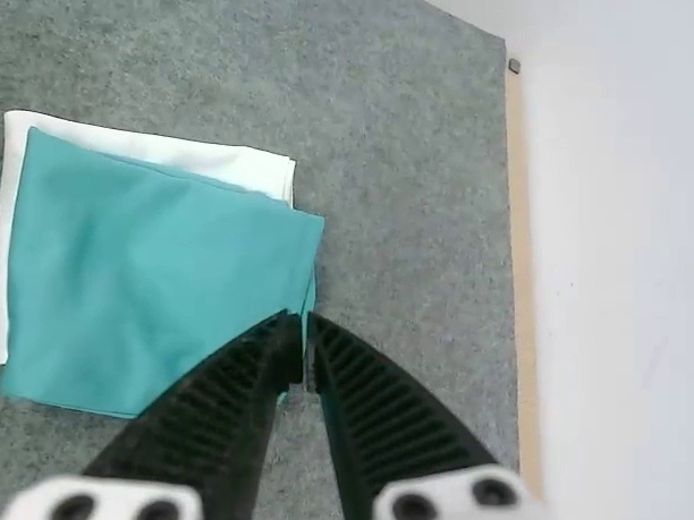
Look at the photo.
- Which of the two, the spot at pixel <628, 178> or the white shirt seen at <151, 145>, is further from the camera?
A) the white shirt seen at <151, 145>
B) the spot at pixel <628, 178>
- B
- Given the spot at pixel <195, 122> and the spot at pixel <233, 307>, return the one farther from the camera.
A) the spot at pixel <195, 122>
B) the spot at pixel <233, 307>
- A
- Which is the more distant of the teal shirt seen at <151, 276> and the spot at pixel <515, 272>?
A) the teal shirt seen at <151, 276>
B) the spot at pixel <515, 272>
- B
